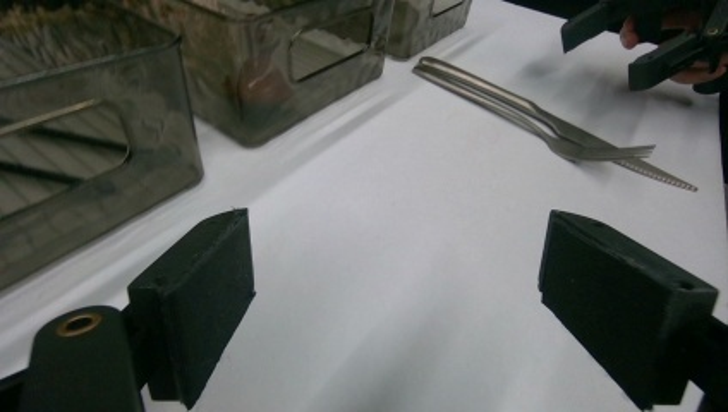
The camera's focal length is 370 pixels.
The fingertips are 6.4 cm off the tabletop.
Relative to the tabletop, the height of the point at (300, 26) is 6.5 cm.
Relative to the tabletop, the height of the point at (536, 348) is 0.0 cm.
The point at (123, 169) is 3.1 cm above the tabletop.
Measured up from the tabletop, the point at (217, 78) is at 4.0 cm.
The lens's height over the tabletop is 15.0 cm.
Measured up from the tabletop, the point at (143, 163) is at 2.9 cm.
